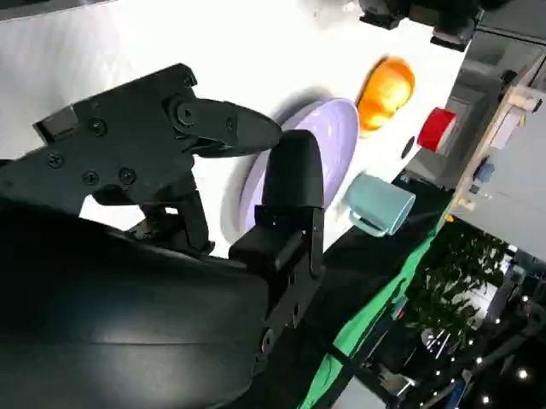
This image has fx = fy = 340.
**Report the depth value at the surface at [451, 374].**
About 188.9 inches.

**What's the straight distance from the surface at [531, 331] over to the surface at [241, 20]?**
About 230.4 inches.

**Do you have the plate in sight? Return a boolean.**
True

